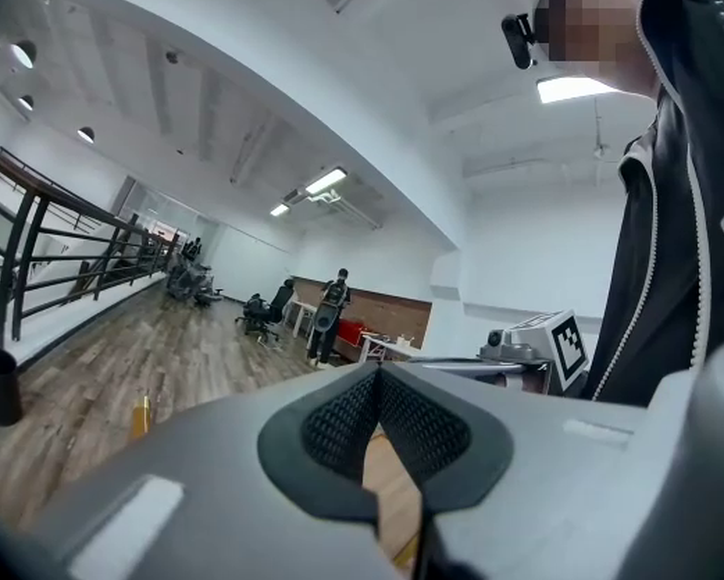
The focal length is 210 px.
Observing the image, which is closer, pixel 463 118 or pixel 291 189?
pixel 463 118

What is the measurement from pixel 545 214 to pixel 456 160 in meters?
1.324

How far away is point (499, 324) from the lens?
7.074 feet

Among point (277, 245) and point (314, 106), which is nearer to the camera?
point (314, 106)

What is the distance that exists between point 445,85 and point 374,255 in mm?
3025

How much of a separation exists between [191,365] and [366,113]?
2.806m

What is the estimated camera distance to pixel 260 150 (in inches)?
140.07

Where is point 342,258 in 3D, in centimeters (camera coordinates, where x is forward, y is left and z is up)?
(477.8, 45.4, 73.5)

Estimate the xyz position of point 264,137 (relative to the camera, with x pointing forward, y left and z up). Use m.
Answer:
(3.056, 1.845, 2.743)

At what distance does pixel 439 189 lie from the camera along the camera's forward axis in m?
2.112

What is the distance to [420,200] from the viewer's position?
1890 millimetres

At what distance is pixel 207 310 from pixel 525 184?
5.841 m

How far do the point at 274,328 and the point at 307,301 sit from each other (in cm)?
110.9

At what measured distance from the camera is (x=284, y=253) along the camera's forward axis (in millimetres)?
6079

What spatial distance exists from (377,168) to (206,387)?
91.36 inches

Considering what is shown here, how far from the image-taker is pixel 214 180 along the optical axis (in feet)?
15.837

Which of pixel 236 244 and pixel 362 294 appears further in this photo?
pixel 236 244

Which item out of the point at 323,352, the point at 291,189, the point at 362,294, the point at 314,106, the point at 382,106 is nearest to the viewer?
the point at 314,106

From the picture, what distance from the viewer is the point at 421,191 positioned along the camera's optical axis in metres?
1.897

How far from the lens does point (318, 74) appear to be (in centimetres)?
106.1

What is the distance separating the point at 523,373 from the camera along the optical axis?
0.159m

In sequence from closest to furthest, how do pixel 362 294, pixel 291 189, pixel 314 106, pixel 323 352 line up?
pixel 314 106, pixel 323 352, pixel 362 294, pixel 291 189

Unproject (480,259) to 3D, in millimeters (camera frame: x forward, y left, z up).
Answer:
(2414, -1506, 363)
